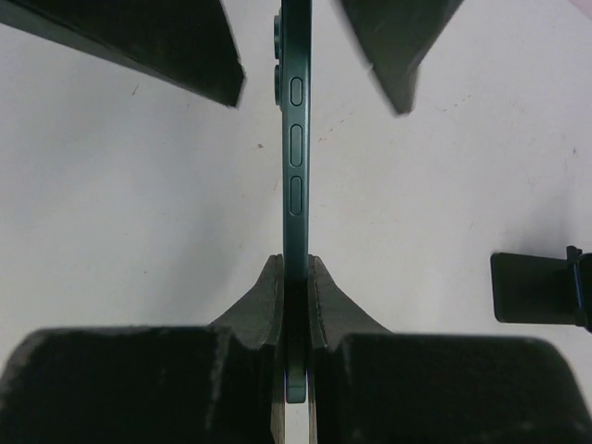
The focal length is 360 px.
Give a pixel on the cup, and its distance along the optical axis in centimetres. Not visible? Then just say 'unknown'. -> unknown
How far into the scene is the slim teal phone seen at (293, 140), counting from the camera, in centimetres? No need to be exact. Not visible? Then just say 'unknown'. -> about 10 cm
